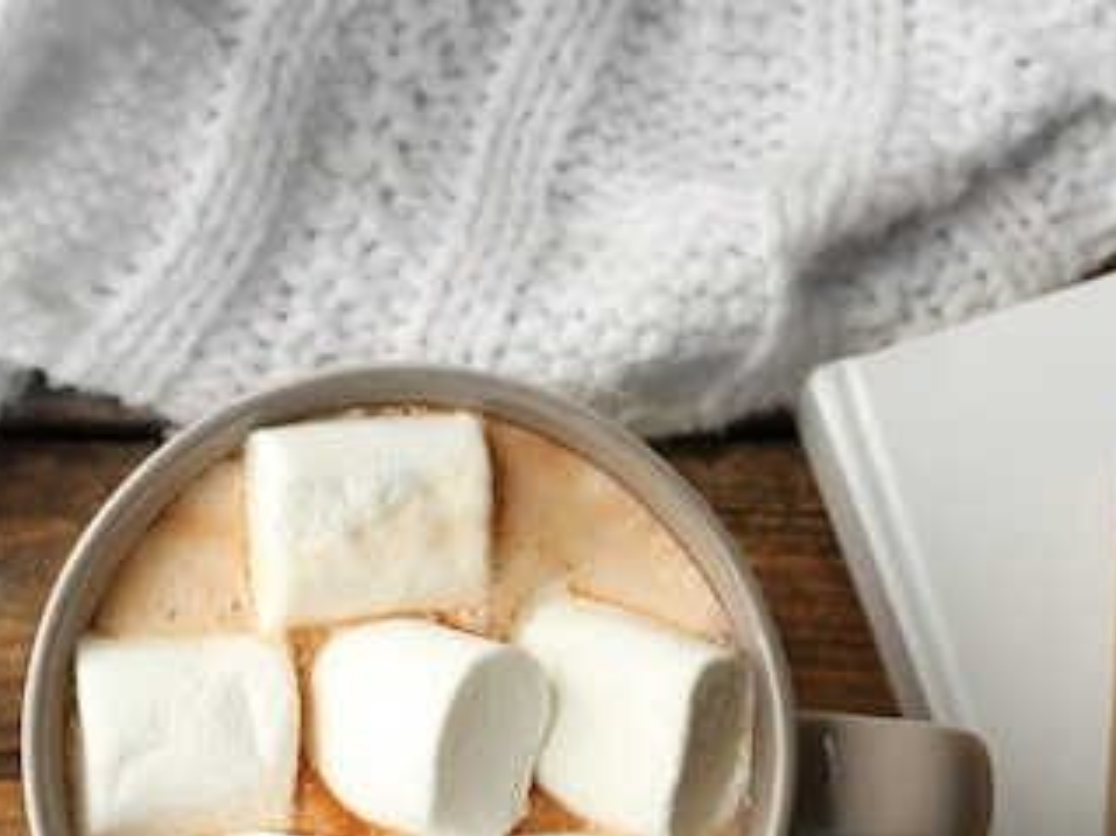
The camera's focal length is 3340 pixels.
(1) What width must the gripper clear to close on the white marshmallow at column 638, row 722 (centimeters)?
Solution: 2.9 centimeters
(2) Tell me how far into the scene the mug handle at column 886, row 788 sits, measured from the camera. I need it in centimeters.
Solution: 42.3 centimeters
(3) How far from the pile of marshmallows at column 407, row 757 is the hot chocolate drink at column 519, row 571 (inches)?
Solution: 1.3 inches
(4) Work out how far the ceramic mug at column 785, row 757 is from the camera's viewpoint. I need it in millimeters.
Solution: 414 millimeters
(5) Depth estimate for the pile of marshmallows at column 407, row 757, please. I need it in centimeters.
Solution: 41.3 centimeters
